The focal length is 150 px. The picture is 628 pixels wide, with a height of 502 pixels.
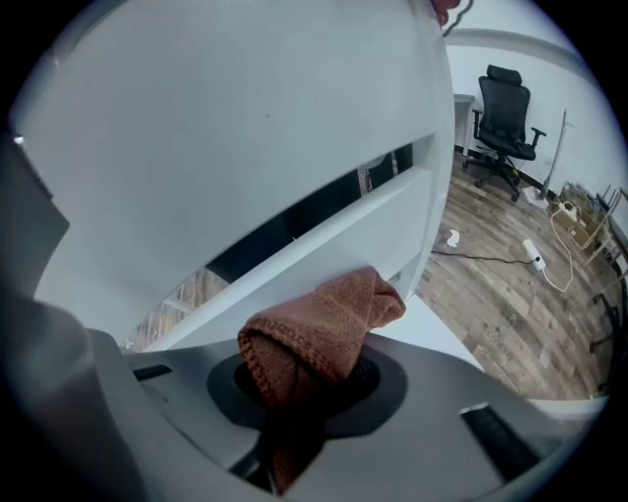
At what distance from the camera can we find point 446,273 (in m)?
0.653

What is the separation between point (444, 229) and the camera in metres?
0.785

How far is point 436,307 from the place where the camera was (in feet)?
1.944

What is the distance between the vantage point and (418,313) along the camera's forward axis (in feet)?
0.908

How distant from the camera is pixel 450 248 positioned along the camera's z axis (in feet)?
2.320

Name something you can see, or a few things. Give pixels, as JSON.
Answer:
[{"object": "white back rail", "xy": [325, 250]}, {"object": "brown cloth", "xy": [320, 328]}]

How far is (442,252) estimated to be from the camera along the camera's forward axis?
2.372ft
